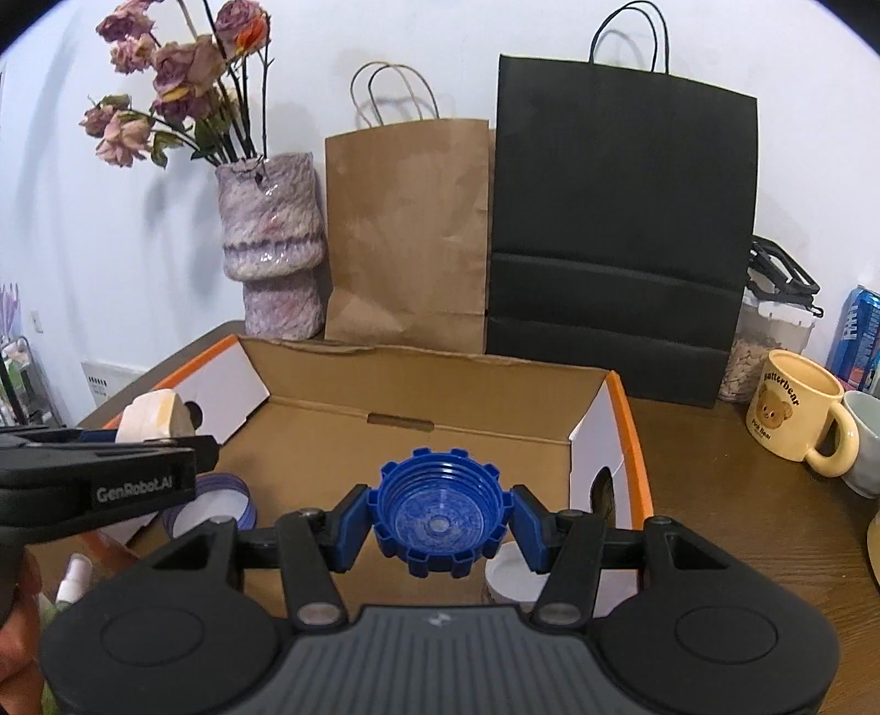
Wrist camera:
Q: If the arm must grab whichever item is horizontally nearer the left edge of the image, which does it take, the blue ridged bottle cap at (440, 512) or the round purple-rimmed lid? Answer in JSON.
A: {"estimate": "the round purple-rimmed lid"}
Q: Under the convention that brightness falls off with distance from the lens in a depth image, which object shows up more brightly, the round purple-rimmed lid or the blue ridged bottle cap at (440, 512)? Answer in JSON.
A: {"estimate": "the blue ridged bottle cap"}
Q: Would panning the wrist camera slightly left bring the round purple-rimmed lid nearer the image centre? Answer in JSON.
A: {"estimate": "yes"}
